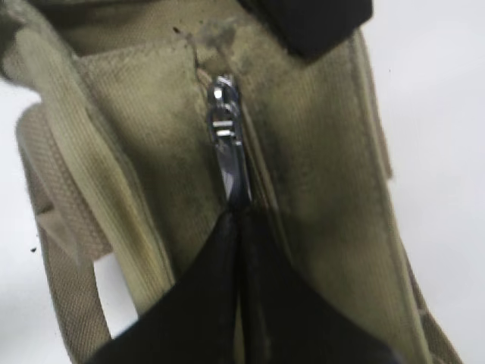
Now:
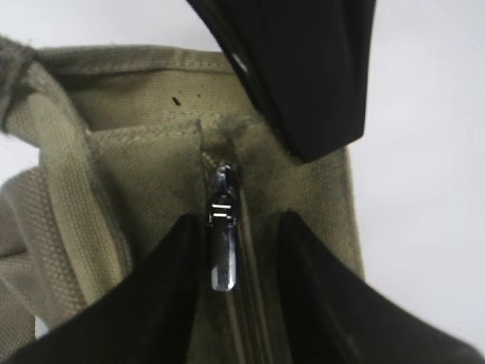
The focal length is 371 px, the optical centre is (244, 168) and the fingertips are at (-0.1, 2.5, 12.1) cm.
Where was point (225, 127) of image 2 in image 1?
[208, 34]
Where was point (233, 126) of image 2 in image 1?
[217, 31]
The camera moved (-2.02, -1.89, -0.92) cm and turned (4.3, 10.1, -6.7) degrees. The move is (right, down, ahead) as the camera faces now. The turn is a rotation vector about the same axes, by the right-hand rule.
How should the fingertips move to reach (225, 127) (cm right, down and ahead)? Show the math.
In image 1: (208, 34)
Lens distortion: small
Without the rotation = (208, 34) rotated by (-4.3, -10.1, 6.7) degrees = (157, 54)
Disparity in y = 54 - 127 = -73 px
Pixels from centre = 54 - 168 = -114 px
Depth = (focal length * move down - pixels from centre * move ahead) / disparity = (371 * (-1.89) - (-114) * (-0.92)) / (-73) = (-701.19 - 104.88) / (-73) = -806.07 / (-73) = 11.0 cm
Right of the camera = (x - centre x) * depth / focal length = (225 - 244) * 11.0 / 371 = -0.6 cm
Down from the camera = (y - centre y) * depth / focal length = (127 - 168) * 11.0 / 371 = -1.2 cm
Offset = (right, down, depth) - fingertips = (-0.6, -1.2, 11.0) - (-0.1, 2.5, 12.1) = (-0.5, -3.7, -1.1) cm
Between the fingers? no
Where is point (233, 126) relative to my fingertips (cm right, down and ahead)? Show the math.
In image 1: (217, 31)
Lens distortion: small
Without the rotation = (217, 31) rotated by (-4.3, -10.1, 6.7) degrees = (166, 53)
Disparity in y = 53 - 126 = -73 px
Pixels from centre = 53 - 168 = -115 px
Depth = (focal length * move down - pixels from centre * move ahead) / disparity = (371 * (-1.89) - (-115) * (-0.92)) / (-73) = (-701.19 - 105.8) / (-73) = -806.99 / (-73) = 11.1 cm
Right of the camera = (x - centre x) * depth / focal length = (233 - 244) * 11.1 / 371 = -0.3 cm
Down from the camera = (y - centre y) * depth / focal length = (126 - 168) * 11.1 / 371 = -1.3 cm
Offset = (right, down, depth) - fingertips = (-0.3, -1.3, 11.1) - (-0.1, 2.5, 12.1) = (-0.2, -3.8, -1.0) cm
Between the fingers? no
